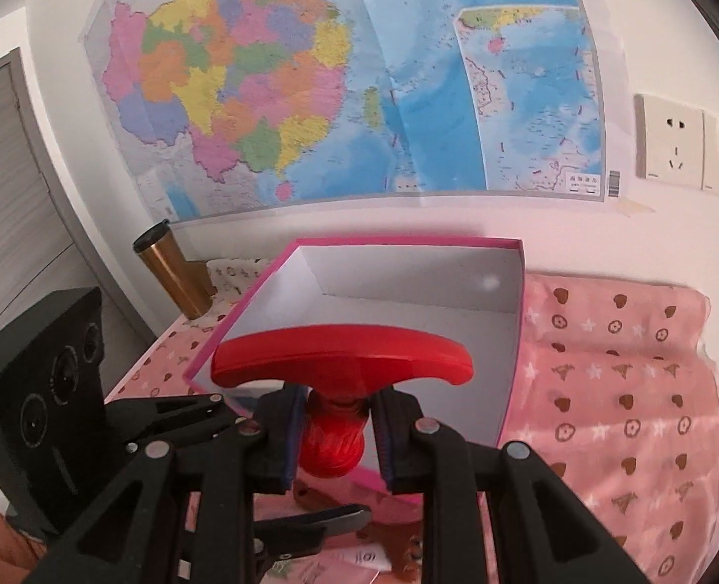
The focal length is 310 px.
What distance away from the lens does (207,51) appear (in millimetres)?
288

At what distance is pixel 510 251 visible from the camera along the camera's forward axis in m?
0.281

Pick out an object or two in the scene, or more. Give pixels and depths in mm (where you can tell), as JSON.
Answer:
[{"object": "open pink box", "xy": [511, 358]}, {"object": "pink patterned cloth", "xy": [623, 403]}, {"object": "gold tumbler", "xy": [174, 273], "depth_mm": 492}, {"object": "red T-handled corkscrew", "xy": [344, 365]}]

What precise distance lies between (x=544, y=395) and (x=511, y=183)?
0.216 m

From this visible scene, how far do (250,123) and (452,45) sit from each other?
28.0cm

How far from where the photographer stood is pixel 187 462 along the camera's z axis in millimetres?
61

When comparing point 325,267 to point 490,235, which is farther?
point 325,267

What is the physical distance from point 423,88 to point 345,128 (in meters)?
0.104

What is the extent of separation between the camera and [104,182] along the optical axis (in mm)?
705

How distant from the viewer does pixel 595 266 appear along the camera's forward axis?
27.3 centimetres

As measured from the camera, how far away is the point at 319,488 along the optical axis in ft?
0.818

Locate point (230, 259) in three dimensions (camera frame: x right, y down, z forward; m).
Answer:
(-0.255, -0.065, 0.567)

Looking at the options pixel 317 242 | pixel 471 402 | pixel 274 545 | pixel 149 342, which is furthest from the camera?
pixel 149 342

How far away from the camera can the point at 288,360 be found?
71 millimetres

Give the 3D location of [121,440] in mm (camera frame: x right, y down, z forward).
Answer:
(-117, 75, 105)

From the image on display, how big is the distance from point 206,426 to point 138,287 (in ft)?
4.675

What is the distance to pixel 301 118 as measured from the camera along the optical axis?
1.057 ft

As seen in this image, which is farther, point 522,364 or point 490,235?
point 490,235
